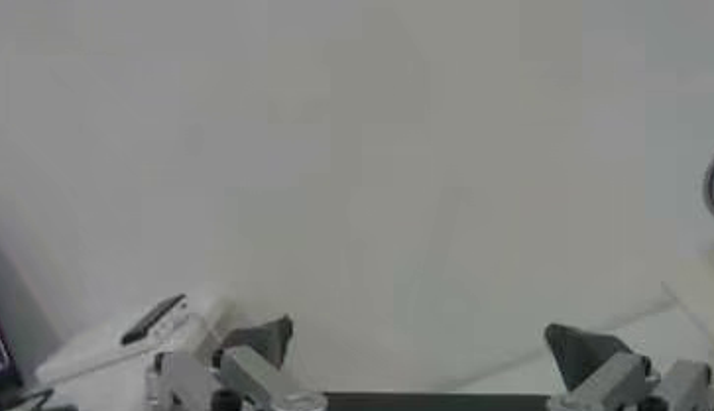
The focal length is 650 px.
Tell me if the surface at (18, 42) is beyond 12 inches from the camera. Yes
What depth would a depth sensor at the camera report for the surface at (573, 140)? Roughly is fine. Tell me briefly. Estimated at 25 inches.
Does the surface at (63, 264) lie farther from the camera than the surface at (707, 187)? Yes
